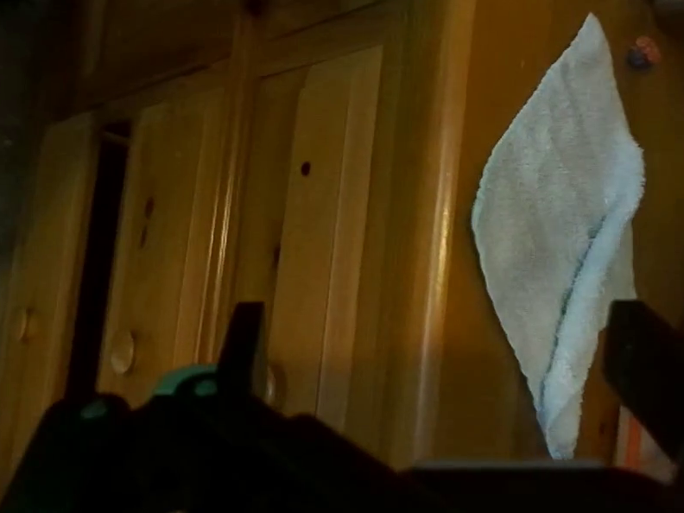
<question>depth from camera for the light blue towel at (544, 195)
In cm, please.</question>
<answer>About 39.5 centimeters from the camera.</answer>
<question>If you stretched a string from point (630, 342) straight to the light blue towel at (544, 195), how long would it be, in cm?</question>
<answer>Approximately 25.9 centimeters.</answer>
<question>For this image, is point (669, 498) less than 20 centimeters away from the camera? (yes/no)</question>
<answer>Yes</answer>
